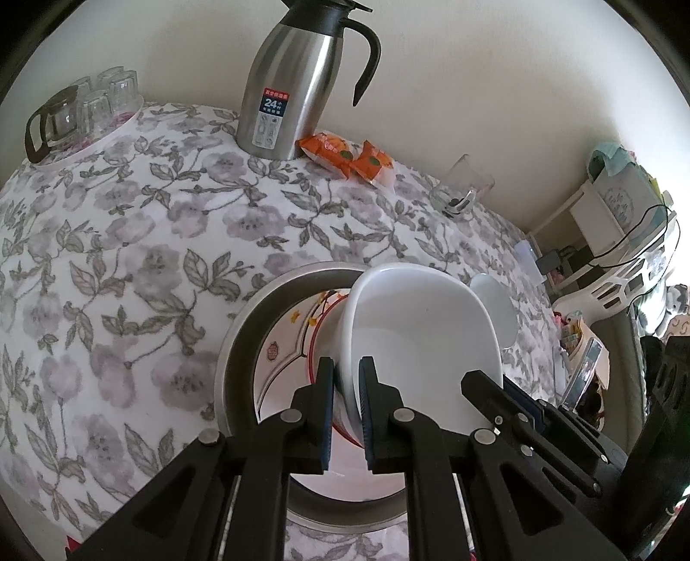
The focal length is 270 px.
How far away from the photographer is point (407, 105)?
417 mm

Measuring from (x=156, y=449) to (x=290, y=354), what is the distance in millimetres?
155

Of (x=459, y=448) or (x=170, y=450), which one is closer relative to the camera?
(x=459, y=448)

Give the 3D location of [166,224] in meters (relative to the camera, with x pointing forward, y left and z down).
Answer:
(0.250, 0.207, -0.084)

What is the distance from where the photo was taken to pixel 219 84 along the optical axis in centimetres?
35.4

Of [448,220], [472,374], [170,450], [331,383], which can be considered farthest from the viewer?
[448,220]

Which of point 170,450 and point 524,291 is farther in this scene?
point 524,291

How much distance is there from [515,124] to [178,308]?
0.703 m

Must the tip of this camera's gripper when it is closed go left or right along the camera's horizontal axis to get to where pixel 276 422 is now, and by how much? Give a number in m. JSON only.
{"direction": "left", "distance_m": 0.021}

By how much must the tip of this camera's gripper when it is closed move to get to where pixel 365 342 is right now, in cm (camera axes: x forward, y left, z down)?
(5.0, -1.5, -0.3)

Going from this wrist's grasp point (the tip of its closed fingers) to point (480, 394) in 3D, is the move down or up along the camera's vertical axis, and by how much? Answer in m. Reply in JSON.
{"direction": "down", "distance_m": 0.023}

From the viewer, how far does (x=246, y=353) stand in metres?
0.176

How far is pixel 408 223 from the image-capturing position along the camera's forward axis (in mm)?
411

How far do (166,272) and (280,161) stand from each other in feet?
0.807

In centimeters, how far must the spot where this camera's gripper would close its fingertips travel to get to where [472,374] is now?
7.9

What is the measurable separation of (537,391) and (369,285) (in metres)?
0.454

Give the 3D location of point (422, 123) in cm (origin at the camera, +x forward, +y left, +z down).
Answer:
(45.0, -16.5, -36.3)

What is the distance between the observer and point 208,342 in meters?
0.221

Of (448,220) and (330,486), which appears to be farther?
(448,220)

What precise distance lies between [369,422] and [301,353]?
0.468 feet

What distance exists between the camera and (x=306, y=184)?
0.360m

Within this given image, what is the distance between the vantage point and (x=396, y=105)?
0.418m

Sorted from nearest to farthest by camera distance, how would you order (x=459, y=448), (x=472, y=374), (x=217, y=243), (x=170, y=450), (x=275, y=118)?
(x=459, y=448)
(x=472, y=374)
(x=170, y=450)
(x=217, y=243)
(x=275, y=118)

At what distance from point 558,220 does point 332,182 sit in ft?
2.328

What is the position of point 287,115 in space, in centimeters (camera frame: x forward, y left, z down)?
(29.6, 7.7, -24.9)

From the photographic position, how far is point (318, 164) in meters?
0.393

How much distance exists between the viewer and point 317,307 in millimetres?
223
